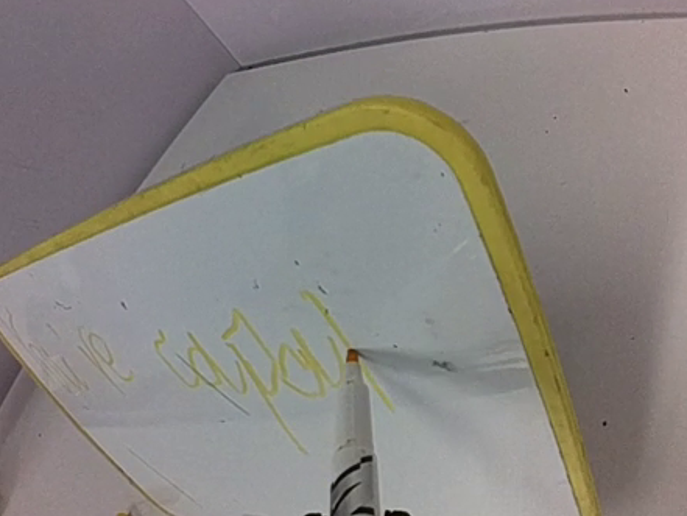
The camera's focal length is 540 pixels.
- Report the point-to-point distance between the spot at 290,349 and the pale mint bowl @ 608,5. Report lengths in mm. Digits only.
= no pale mint bowl in view
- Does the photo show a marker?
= yes
